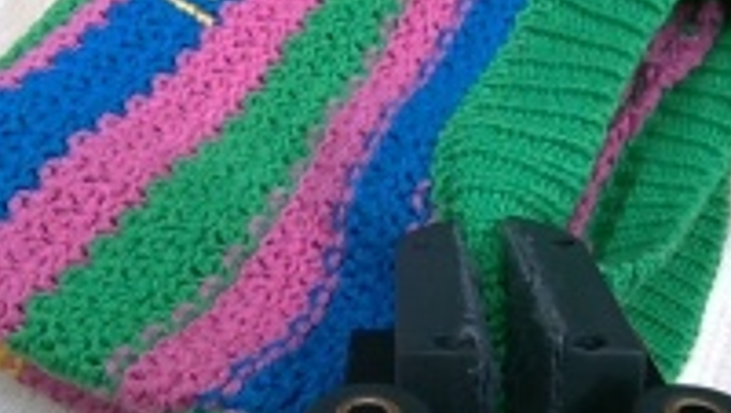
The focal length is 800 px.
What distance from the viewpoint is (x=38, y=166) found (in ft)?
0.354

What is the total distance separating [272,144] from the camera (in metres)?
0.119

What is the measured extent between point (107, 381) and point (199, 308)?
14 millimetres

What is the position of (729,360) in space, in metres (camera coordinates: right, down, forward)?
(0.072, 0.030, 0.151)

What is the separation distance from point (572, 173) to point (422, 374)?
4.7 centimetres

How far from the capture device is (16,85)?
11.5cm

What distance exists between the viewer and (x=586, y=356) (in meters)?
0.072

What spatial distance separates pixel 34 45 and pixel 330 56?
0.045 m

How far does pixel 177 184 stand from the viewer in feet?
0.365

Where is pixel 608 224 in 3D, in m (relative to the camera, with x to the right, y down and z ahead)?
(0.040, 0.003, 0.128)

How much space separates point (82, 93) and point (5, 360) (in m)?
0.049

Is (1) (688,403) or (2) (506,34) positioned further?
(2) (506,34)

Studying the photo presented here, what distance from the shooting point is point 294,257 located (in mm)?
107

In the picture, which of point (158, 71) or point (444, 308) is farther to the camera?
point (158, 71)

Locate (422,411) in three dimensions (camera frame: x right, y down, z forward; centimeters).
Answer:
(0.5, 1.8, 6.8)

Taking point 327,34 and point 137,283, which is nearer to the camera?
point 137,283

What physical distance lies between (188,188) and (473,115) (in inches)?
1.68

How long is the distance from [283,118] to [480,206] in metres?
0.036

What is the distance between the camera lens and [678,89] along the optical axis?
0.490 ft

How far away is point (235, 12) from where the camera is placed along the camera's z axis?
137 millimetres

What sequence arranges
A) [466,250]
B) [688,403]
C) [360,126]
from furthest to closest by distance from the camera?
[360,126] > [466,250] > [688,403]

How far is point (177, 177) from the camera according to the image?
11.2 centimetres

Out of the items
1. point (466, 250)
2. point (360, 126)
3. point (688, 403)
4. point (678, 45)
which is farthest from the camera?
point (678, 45)
